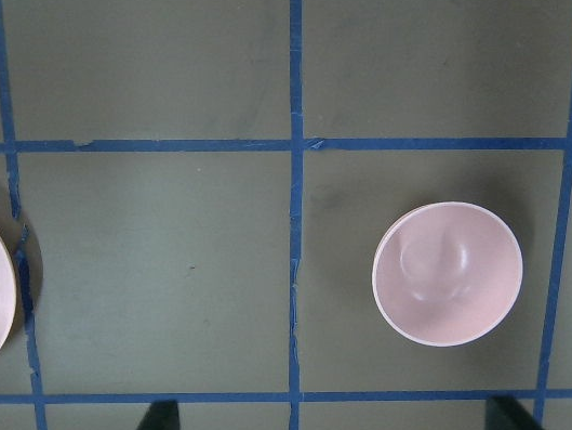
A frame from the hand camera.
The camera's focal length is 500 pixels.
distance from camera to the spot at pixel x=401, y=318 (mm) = 417
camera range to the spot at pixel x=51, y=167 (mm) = 429
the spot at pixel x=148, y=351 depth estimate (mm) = 461
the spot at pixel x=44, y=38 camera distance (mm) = 411
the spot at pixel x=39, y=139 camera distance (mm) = 425
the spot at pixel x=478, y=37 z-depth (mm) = 411
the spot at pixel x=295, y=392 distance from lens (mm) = 470
